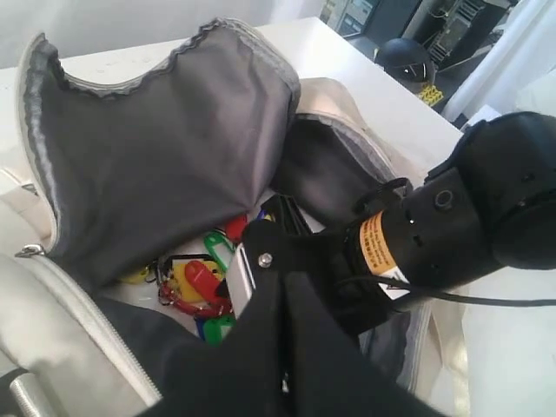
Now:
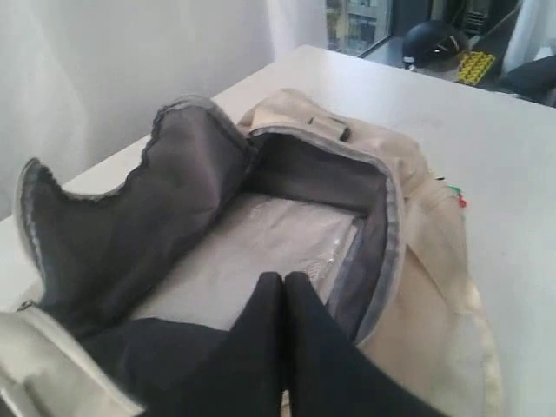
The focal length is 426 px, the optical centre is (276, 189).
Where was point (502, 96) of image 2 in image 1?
hidden
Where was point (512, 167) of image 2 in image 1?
hidden
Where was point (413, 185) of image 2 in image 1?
hidden
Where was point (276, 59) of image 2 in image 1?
[284, 18]
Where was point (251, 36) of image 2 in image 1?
out of view
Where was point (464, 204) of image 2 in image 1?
hidden
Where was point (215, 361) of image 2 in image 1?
on the gripper
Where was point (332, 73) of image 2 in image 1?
[340, 59]
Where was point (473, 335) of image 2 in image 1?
[444, 388]
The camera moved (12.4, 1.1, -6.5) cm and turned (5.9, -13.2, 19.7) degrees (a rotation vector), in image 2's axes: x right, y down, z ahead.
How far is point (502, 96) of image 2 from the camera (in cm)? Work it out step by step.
Same point in image 1: hidden, so can't triangulate
Depth by eye ≈ 75.7 cm
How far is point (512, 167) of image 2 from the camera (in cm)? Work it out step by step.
Same point in image 1: hidden, so can't triangulate
Depth by eye ≈ 61.3 cm
